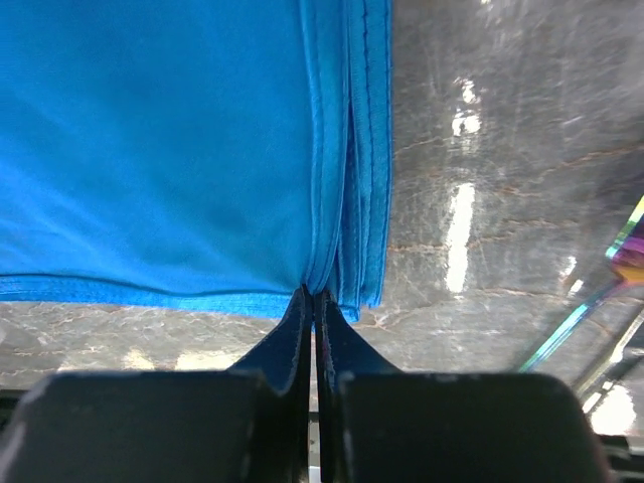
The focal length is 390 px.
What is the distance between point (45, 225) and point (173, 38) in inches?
3.86

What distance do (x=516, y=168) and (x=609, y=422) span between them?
0.20 m

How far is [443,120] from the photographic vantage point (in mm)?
96

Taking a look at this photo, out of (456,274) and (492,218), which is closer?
(492,218)

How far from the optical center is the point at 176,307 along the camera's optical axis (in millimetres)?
174

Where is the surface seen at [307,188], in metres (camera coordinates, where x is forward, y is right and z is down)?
(0.115, -0.004, -0.016)

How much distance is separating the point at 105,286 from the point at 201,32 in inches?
4.97

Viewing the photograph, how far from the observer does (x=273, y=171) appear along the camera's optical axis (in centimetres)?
11.3

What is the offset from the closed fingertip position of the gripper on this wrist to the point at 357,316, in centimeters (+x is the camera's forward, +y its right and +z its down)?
(1.0, 1.7, 0.9)

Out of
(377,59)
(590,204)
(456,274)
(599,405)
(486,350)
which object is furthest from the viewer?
(599,405)

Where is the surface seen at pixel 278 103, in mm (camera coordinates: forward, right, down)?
(96, -10, -34)

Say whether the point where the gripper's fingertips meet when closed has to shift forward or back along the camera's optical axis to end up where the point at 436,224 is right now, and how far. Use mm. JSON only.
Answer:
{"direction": "back", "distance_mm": 27}

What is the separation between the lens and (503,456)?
0.03 metres

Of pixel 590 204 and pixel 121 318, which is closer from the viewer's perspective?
pixel 590 204

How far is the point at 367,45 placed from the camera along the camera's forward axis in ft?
0.27

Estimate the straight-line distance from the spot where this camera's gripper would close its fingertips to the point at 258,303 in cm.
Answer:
2.7

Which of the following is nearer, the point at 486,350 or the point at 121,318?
the point at 486,350

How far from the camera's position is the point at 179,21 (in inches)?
3.31

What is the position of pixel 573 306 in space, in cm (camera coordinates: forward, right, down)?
(14.3, 9.3, 2.3)

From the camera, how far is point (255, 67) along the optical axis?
89 mm

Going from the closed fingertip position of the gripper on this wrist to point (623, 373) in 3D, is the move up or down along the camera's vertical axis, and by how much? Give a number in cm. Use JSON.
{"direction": "down", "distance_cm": 3.8}

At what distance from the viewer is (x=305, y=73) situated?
8.9 centimetres

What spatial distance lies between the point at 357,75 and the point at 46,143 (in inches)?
3.66

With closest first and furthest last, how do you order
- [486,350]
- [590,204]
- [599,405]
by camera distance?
1. [590,204]
2. [486,350]
3. [599,405]

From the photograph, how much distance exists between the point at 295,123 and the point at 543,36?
0.06 m

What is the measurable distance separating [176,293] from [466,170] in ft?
0.41

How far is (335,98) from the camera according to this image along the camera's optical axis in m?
0.09
